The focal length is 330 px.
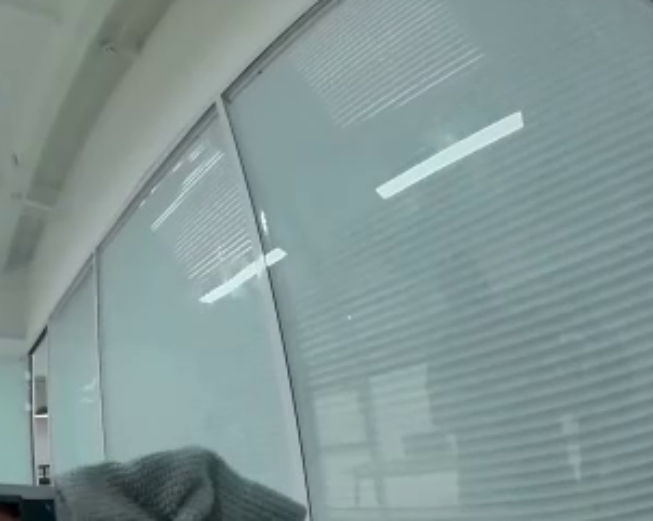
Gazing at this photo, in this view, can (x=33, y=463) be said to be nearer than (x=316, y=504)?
No

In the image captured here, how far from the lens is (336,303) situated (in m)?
0.737

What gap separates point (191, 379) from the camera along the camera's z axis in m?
0.903

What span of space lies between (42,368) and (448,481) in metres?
3.090

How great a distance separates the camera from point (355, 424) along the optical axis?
0.627 meters

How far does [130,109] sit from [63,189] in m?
1.203

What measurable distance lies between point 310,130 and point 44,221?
2911 mm

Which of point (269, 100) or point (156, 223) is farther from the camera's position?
point (156, 223)

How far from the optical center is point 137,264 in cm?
125.9

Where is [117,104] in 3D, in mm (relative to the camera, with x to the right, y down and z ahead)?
(-1232, -1109, 1857)

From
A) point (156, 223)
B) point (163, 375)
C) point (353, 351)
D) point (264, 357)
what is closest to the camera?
point (353, 351)

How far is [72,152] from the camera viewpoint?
2122 millimetres

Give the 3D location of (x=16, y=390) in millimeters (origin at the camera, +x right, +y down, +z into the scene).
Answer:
(-2742, 1050, 1889)

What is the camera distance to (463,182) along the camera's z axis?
2.207ft

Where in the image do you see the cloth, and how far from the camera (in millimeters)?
[152,493], 77 millimeters

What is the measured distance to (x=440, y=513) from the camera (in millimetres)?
494

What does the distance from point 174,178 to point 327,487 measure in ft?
4.002

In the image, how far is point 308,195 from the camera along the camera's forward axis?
0.864 meters
